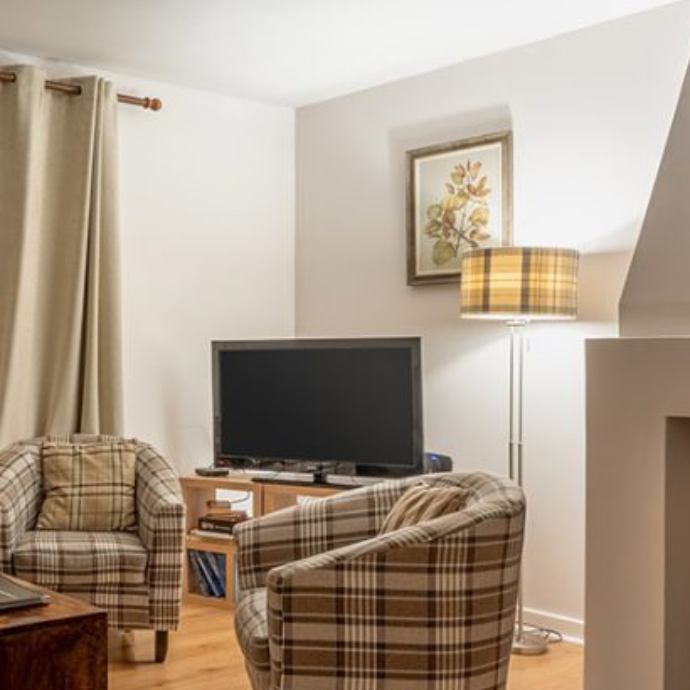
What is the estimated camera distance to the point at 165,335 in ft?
16.0

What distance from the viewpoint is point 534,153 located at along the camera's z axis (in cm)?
440

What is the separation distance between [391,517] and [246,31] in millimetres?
2152

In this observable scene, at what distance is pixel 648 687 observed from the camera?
313 cm

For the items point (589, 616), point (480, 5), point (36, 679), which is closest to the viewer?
point (36, 679)

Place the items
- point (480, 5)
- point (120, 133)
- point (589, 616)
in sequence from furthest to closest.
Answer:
point (120, 133) > point (480, 5) > point (589, 616)

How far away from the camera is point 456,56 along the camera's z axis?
4582 millimetres

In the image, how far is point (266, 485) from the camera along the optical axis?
14.5ft

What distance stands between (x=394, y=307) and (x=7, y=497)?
2.02m

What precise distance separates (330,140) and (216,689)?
2815mm

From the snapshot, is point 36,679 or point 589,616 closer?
point 36,679

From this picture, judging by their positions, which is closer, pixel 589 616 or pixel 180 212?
pixel 589 616

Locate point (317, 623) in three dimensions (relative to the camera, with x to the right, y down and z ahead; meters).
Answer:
(-0.07, 0.65, 2.45)

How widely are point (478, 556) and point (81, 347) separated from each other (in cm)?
237

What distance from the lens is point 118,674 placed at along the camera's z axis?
3585 mm

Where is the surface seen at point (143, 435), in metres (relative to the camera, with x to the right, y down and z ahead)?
(-0.93, 0.42, 4.78)

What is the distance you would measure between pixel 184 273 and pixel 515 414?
1.69 meters

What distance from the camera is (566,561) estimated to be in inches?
167

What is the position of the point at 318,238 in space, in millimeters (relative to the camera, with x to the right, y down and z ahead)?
(-137, -527, 5293)

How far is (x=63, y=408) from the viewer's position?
429 centimetres

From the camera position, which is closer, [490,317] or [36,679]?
[36,679]

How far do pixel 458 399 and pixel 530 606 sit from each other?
36.1 inches

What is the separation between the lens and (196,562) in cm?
462
